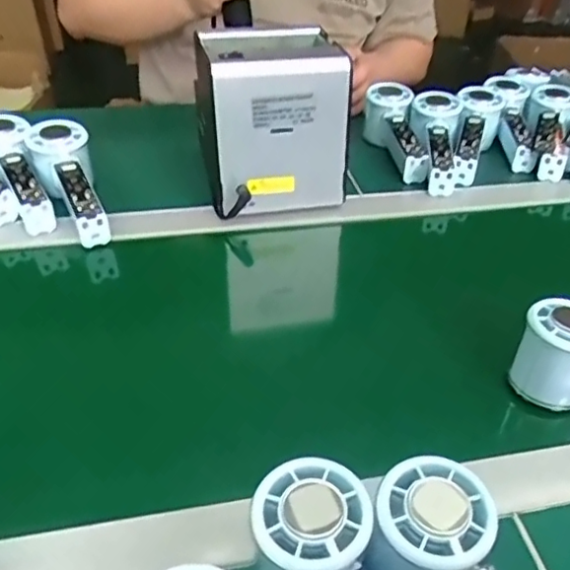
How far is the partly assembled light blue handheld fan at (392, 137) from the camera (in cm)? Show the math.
Endpoints: (382, 82), (408, 185)
True size: about 12.2 cm
Size in the image = sqrt((408 - 382)^2 + (185 - 82)^2) = 106 px
Focal length: about 610 px
Depth = focal length * true size / size in the image = 610 * 12.2 / 106 = 70.2 cm
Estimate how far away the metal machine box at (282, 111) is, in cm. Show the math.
Endpoints: (273, 29), (273, 213)
True size: about 17.9 cm
Size in the image = 213 - 29 = 184 px
Depth = focal length * true size / size in the image = 610 * 17.9 / 184 = 59.3 cm
